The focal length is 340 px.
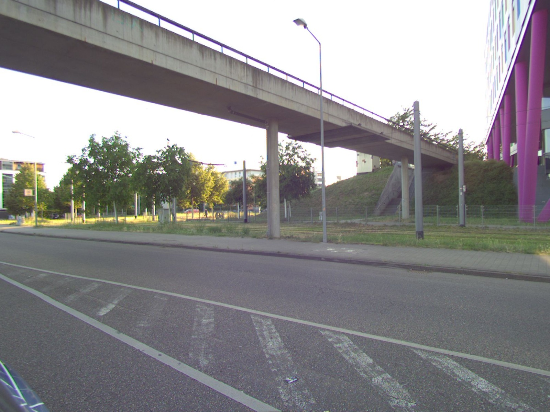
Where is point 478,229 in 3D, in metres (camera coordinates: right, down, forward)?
(12.25, 1.40, 20.44)

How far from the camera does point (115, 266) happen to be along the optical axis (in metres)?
9.57

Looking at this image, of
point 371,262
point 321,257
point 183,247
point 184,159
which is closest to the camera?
point 371,262

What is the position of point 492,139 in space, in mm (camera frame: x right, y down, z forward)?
(33052, -9812, 51565)

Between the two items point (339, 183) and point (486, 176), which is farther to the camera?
point (339, 183)

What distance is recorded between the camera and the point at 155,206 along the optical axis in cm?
2388

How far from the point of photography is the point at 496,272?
25.7 feet

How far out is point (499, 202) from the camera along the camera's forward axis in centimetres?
3014

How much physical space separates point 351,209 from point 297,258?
29.2 meters

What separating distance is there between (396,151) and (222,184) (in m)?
36.4

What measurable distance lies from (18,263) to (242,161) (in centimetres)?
2312

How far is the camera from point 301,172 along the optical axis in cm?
3399

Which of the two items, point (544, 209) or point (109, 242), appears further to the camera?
point (544, 209)

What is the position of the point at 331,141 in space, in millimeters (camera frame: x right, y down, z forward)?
(3928, -4305, 23649)

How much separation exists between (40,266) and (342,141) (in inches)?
744

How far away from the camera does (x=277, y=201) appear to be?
17.3 metres

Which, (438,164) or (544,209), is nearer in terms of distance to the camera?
(544,209)

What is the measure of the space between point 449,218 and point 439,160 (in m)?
7.40

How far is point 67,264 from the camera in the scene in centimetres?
998

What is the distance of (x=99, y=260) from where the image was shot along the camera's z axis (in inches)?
426

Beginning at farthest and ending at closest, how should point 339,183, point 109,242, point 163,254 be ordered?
point 339,183, point 109,242, point 163,254

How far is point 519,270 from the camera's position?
309 inches

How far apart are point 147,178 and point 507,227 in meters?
22.7
